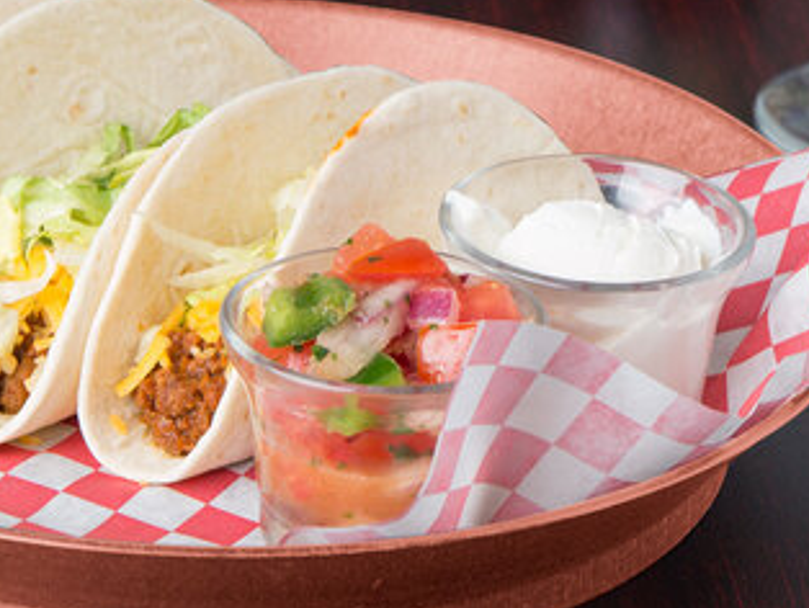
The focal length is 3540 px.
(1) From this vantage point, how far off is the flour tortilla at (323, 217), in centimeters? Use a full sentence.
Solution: From the lens, the flour tortilla at (323, 217) is about 77.3 centimeters away.
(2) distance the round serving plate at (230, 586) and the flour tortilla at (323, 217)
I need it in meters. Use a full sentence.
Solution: Going straight from the round serving plate at (230, 586) to the flour tortilla at (323, 217) covers 0.113 meters.
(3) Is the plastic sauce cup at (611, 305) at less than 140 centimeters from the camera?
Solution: yes
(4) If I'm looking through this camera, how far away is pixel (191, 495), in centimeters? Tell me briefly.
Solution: Pixel (191, 495) has a depth from the camera of 75.9 centimeters.
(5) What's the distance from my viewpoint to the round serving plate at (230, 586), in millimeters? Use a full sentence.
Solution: The round serving plate at (230, 586) has a depth from the camera of 690 millimeters.
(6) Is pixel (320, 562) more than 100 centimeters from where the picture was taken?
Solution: no
